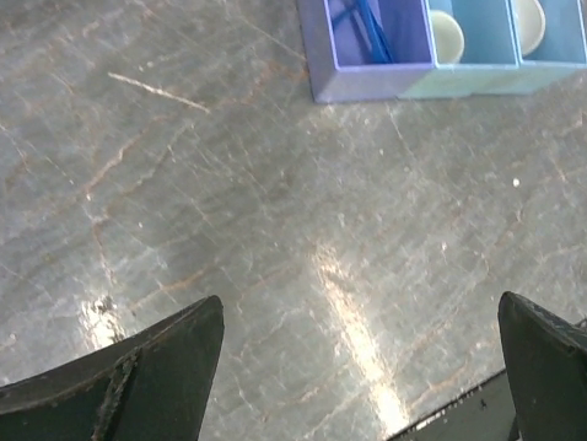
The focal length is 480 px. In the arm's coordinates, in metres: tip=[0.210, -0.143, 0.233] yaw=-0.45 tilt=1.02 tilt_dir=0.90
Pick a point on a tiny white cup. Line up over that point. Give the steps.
Tiny white cup: at (528, 12)
Going straight down, the gripper lands at: (262, 301)
Offset right in the image ≈ 0.226 m
Offset up in the image ≈ 0.255 m
Image right, in the arm's axes = (cos(yaw), sin(yaw)) = (cos(-0.45), sin(-0.45)) = (0.900, -0.435)
Image up, in the arm's axes = (-sin(yaw), cos(yaw)) = (0.435, 0.900)
Move = offset right × image right + offset up × image up = 0.226 × (0.900, -0.435) + 0.255 × (0.435, 0.900) = (0.314, 0.131) m
Target = tip + move = (0.210, -0.143) + (0.314, 0.131) = (0.524, -0.012) m
Length of the move = √(0.314² + 0.131²) = 0.340 m
Lined up already (within 0.02 m)? 0.340 ≥ 0.02, so no
